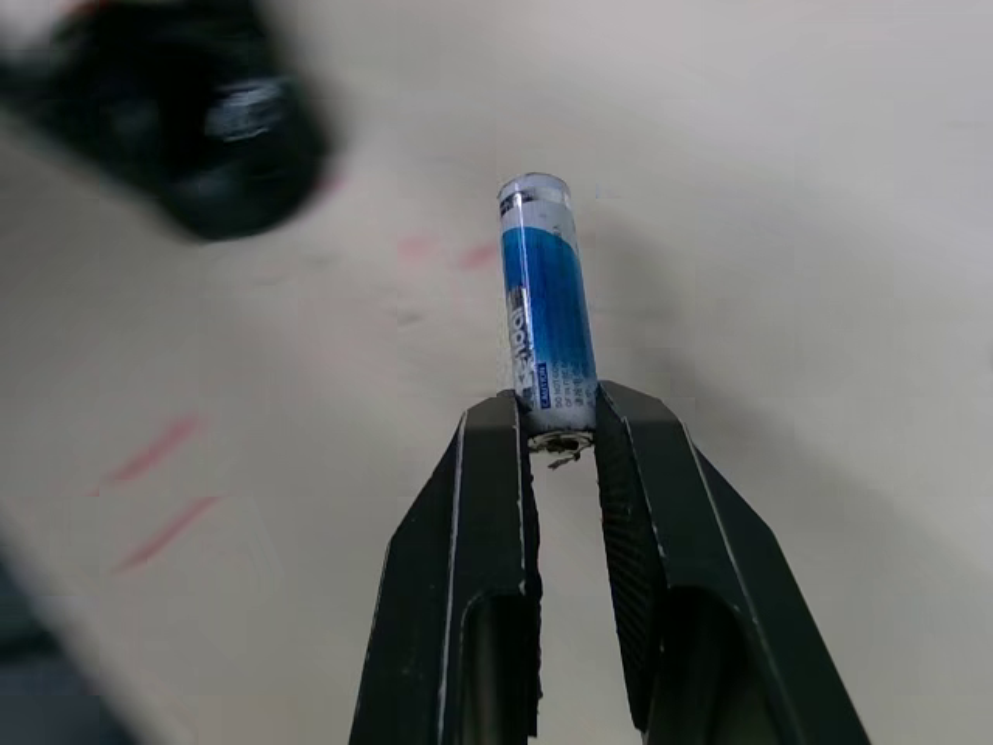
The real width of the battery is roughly 1.4 centimetres.
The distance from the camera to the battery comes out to 10.0 centimetres.
